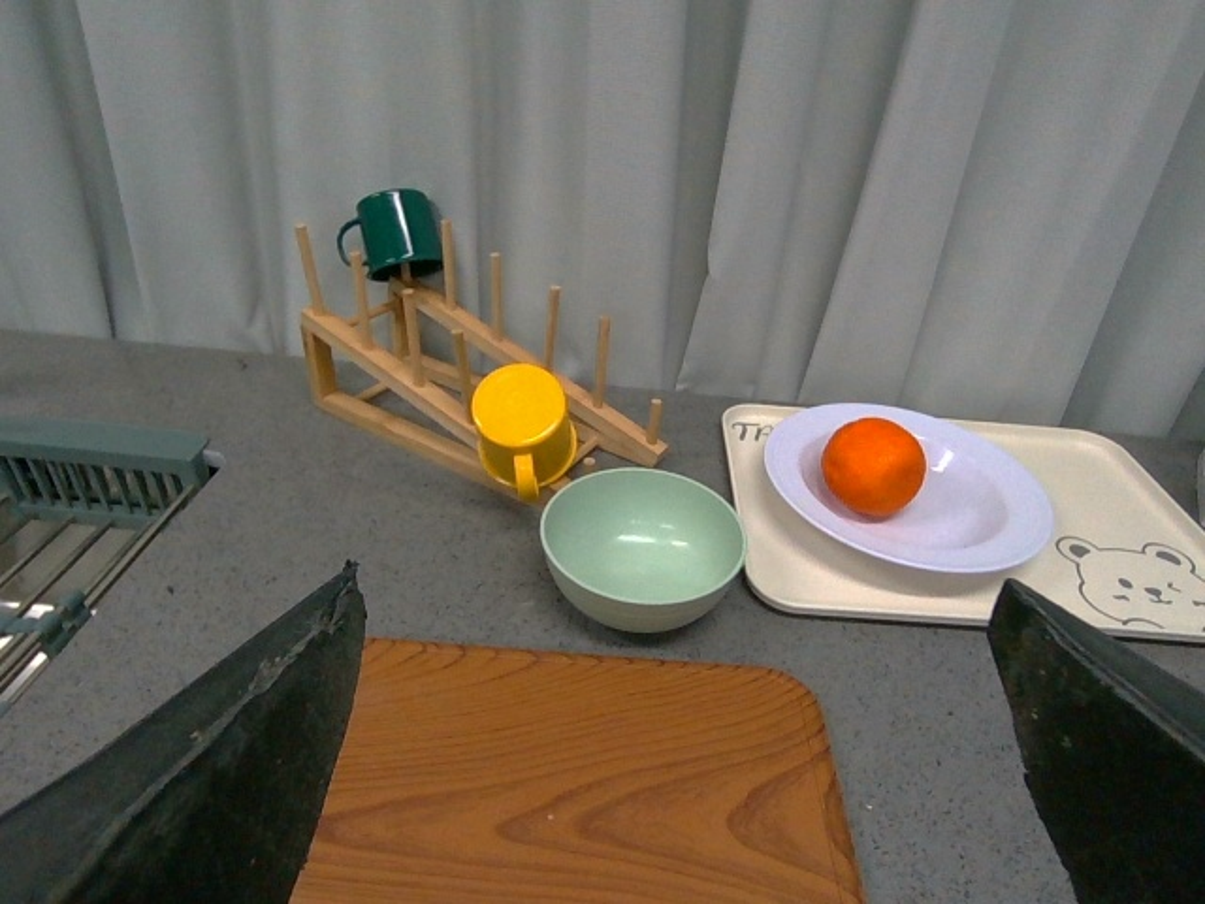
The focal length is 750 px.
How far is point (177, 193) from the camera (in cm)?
71.4
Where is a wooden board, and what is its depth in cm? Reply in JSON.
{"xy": [563, 774], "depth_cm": 39.4}
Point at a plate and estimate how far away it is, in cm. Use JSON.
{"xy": [980, 518], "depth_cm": 61.9}
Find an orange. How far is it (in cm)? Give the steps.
Position in the image: (876, 469)
Opposite edges: (837, 429), (911, 502)
Size in the image = √((911 − 837)² + (502 − 429)²) = 104 px
Physical size ≈ 7.9 cm
Depth = focal length × physical size / size in the image = 750 × 7.9 / 104 = 57.0 cm
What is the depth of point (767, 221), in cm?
66.9
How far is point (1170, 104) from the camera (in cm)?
59.5
